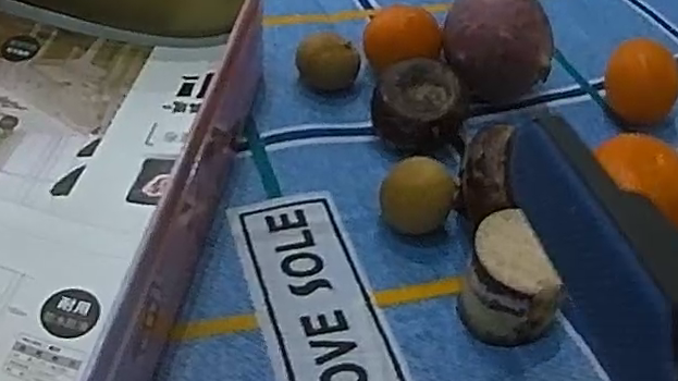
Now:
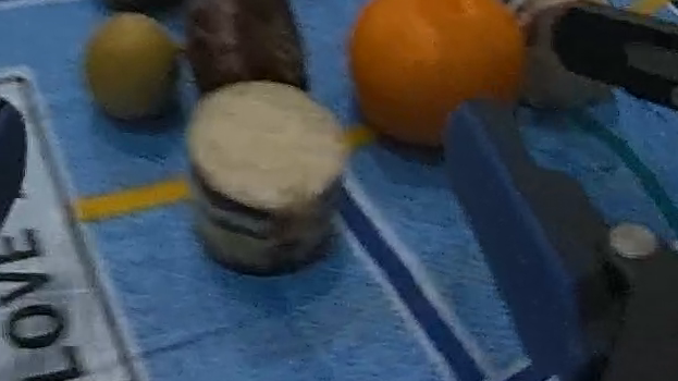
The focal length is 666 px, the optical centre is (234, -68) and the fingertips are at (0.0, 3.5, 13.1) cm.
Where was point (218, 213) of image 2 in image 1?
[490, 297]
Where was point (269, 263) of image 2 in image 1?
[515, 337]
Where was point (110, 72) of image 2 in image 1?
[405, 200]
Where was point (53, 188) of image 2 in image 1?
[356, 282]
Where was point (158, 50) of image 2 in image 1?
[444, 186]
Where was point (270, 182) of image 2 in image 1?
[530, 276]
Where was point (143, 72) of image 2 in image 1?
[432, 201]
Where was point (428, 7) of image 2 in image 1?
[632, 160]
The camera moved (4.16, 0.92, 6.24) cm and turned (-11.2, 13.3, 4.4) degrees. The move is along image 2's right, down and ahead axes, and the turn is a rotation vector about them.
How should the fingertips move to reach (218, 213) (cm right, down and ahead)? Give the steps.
In image 1: (490, 297)
Lens distortion: too large to triangulate
Depth: about 12.3 cm
Right of the camera: about -0.3 cm
Down from the camera: about 5.5 cm
Offset = (right, down, depth) - fingertips = (-0.3, 5.5, 12.3) - (0.0, 3.5, 13.1) = (-0.3, 2.0, -0.8) cm
Between the fingers? maybe
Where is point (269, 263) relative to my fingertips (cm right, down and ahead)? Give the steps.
In image 1: (515, 337)
Lens distortion: too large to triangulate
Depth: about 12.8 cm
Right of the camera: about 0.7 cm
Down from the camera: about 7.0 cm
Offset = (right, down, depth) - fingertips = (0.7, 7.0, 12.8) - (0.0, 3.5, 13.1) = (0.7, 3.5, -0.3) cm
Between the fingers? no
